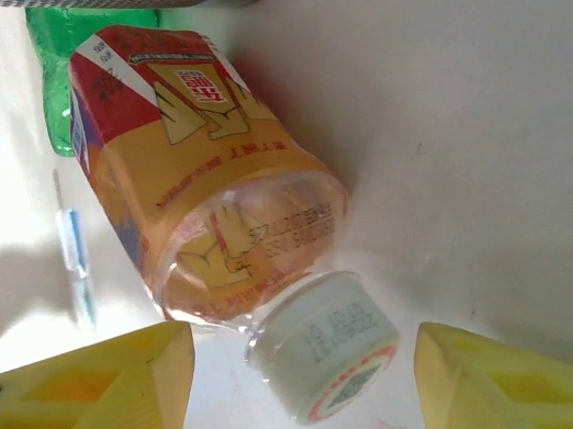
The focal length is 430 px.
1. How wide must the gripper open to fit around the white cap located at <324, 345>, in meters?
0.026 meters
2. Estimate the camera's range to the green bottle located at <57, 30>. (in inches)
7.5 inches
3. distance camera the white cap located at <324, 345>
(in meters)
0.083 meters
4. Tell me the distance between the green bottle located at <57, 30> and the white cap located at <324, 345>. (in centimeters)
18.5 centimeters
